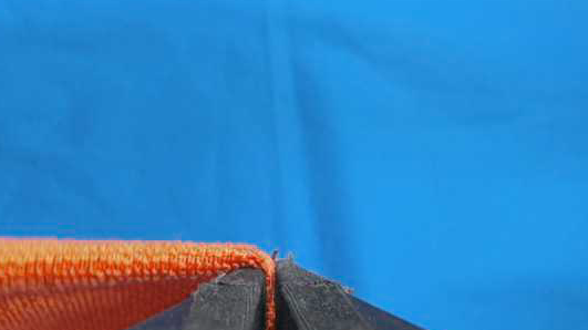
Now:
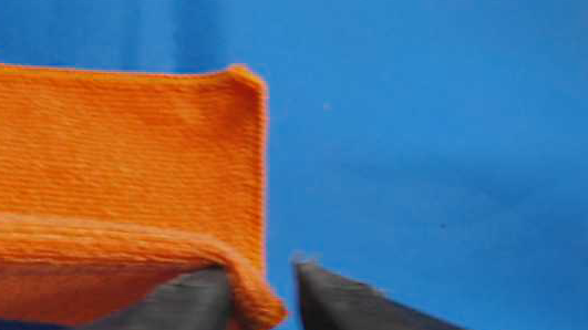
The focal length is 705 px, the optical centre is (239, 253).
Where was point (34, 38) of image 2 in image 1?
[202, 207]
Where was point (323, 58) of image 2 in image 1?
[424, 195]
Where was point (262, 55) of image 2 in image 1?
[375, 199]
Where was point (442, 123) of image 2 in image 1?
[527, 239]
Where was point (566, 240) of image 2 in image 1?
out of view
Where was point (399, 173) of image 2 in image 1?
[494, 285]
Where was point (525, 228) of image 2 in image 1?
out of view
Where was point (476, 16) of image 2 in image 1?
[548, 141]
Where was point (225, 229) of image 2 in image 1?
out of view
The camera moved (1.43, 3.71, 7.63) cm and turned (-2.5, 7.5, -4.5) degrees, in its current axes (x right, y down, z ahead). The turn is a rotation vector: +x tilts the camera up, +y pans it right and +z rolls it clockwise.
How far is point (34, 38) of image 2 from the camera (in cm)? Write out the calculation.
In image 1: (202, 207)
Lens distortion: small
Without the rotation = (202, 207) rotated by (2.5, -7.5, 4.5) degrees = (113, 169)
Disparity in y = 169 - 38 = 131 px
Pixels from centre = 169 - 253 = -84 px
Depth = (focal length * move down - pixels from centre * move ahead) / disparity = (705 * 3.71 - (-84) * 7.63) / 131 = (2615.55 - (-640.92)) / 131 = 3256.47 / 131 = 24.9 cm
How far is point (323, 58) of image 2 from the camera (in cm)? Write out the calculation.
In image 1: (424, 195)
Lens distortion: small
Without the rotation = (424, 195) rotated by (2.5, -7.5, 4.5) degrees = (334, 177)
Disparity in y = 177 - 58 = 119 px
Pixels from centre = 177 - 253 = -76 px
Depth = (focal length * move down - pixels from centre * move ahead) / disparity = (705 * 3.71 - (-76) * 7.63) / 119 = (2615.55 - (-579.88)) / 119 = 3195.43 / 119 = 26.9 cm
